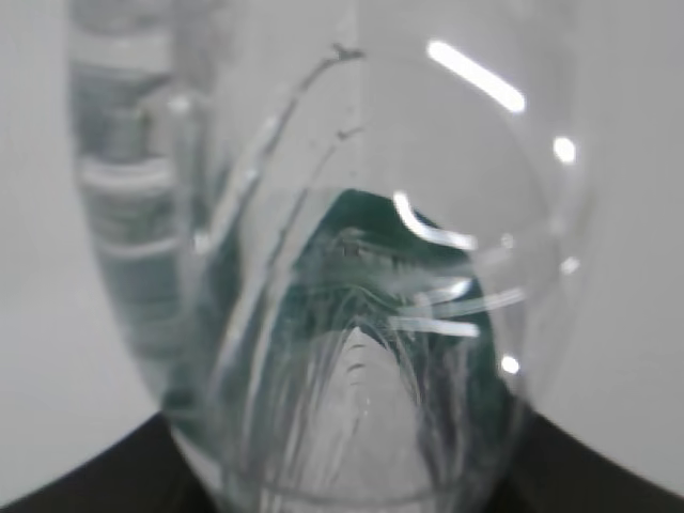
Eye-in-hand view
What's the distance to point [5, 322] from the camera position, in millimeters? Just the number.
265
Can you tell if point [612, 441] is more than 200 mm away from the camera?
Yep.
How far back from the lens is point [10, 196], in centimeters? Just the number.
25.7
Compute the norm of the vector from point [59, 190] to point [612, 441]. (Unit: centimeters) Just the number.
35.0
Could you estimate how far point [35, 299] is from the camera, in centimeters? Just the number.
28.2
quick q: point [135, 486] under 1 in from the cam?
Nope.
